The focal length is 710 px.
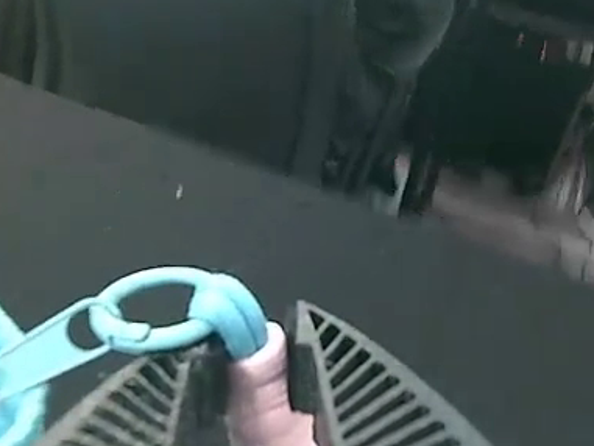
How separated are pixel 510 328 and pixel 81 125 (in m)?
0.309

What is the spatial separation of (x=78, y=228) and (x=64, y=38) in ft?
1.497

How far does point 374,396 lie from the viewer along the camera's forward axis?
0.340 feet

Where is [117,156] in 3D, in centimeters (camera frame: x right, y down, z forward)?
(-11.8, -4.4, 46.6)

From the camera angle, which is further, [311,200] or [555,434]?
[311,200]

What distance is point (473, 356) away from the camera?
37.6 centimetres

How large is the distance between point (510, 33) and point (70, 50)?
1077 mm

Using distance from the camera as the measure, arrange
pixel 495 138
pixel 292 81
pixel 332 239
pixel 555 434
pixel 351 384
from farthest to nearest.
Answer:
pixel 495 138, pixel 292 81, pixel 332 239, pixel 555 434, pixel 351 384

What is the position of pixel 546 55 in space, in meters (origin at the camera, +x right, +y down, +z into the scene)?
(0.565, -0.380, 1.588)

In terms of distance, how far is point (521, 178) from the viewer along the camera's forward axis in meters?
1.693

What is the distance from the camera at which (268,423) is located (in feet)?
0.423

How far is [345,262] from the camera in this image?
1.371ft

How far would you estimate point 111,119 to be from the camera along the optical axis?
49.6cm

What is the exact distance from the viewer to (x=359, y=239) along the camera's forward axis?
17.09 inches

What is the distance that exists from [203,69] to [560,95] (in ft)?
3.639

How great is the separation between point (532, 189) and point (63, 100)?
139.4 cm

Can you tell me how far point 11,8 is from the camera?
84.2 centimetres

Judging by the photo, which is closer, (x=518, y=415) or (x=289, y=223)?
(x=518, y=415)

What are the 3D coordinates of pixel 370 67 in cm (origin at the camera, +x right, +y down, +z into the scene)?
(9.9, -20.9, 94.5)

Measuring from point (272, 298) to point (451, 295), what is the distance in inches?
4.10

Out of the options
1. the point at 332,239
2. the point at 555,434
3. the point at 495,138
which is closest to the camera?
the point at 555,434

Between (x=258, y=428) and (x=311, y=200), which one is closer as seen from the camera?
(x=258, y=428)

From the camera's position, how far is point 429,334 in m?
0.384
